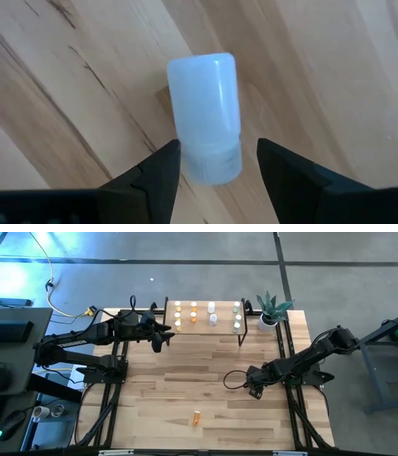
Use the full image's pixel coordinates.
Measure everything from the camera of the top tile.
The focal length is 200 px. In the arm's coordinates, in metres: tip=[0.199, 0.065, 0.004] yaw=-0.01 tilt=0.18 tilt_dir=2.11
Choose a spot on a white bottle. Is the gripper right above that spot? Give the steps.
White bottle: pixel (205, 115)
Where the gripper would land: (222, 146)
Error right in the image ≈ -0.008 m
Error up in the image ≈ 0.020 m
Image right, in the arm's axes = (cos(yaw), sin(yaw)) = (cos(-0.01), sin(-0.01)) = (1.000, -0.010)
Image up, in the arm's axes = (-sin(yaw), cos(yaw)) = (0.010, 1.000)
Move = error right * image right + error up * image up = -0.008 * (1.000, -0.010) + 0.020 * (0.010, 1.000) = (-0.008, 0.020) m
Target = tip + move = (0.199, 0.065) + (-0.008, 0.020) = (0.191, 0.085) m
Length of the move = sqrt((-0.008)^2 + 0.020^2) = 0.022 m
Lined up (within 0.02 m)? 0.022 >= 0.02, so no
